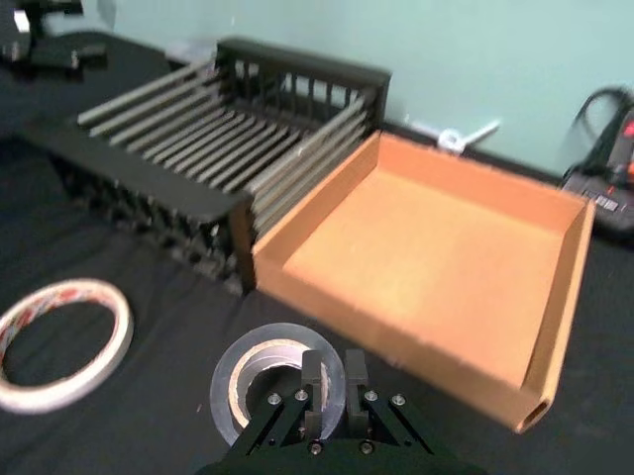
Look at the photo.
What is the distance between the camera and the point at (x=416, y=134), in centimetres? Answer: 47.5
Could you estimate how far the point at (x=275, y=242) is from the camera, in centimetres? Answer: 29.2
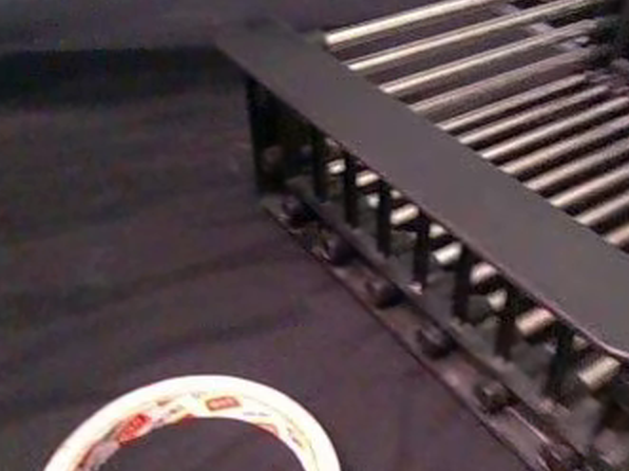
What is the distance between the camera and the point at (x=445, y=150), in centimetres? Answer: 22.6
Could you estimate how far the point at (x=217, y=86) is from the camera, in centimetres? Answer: 46.0
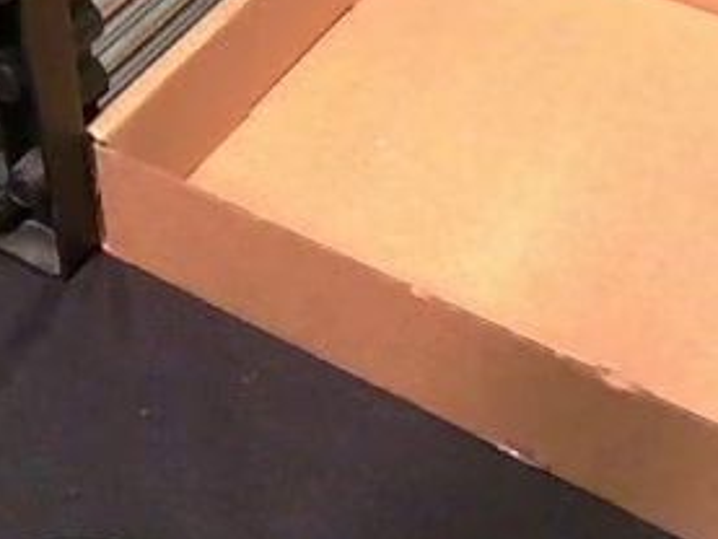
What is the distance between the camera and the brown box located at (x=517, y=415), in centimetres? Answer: 22.3
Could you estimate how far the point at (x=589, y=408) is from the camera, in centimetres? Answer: 21.0
